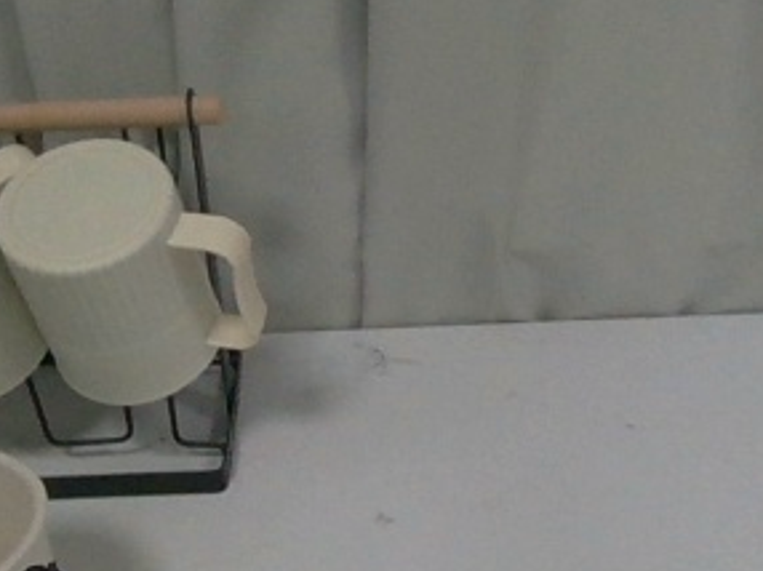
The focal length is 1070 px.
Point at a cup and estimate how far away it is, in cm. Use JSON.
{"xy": [97, 238], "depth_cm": 41.7}
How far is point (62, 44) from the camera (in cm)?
51.5
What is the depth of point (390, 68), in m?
0.527
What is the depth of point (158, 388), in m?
0.476
